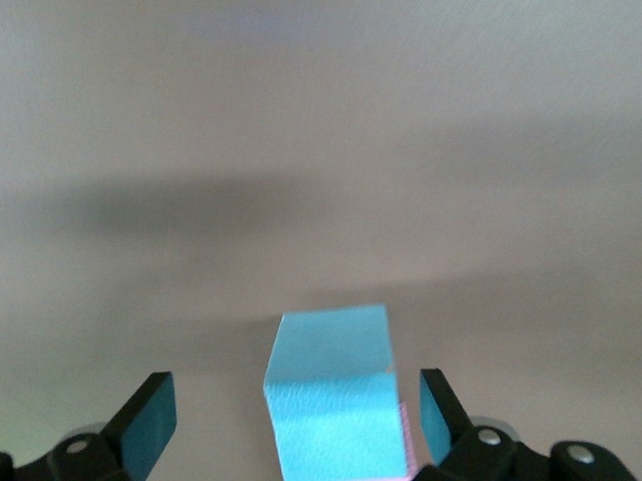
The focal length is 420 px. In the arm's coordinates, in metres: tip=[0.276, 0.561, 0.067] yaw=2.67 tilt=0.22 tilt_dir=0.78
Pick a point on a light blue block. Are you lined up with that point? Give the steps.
Light blue block: at (334, 390)
Where the gripper would land: (300, 372)
Error right in the image ≈ 0.014 m
Error up in the image ≈ -0.006 m
Image right, in the arm's axes = (cos(yaw), sin(yaw)) = (cos(2.67), sin(2.67)) = (-0.891, 0.454)
Image up, in the arm's axes = (-sin(yaw), cos(yaw)) = (-0.454, -0.891)
Move = error right × image right + error up × image up = 0.014 × (-0.891, 0.454) + (-0.006) × (-0.454, -0.891) = (-0.010, 0.012) m
New position = tip + move = (0.276, 0.561) + (-0.010, 0.012) = (0.266, 0.573) m
Distance to move = √((-0.010)² + 0.012²) = 0.016 m
Lined up (within 0.02 m)? 0.016 < 0.02, so yes
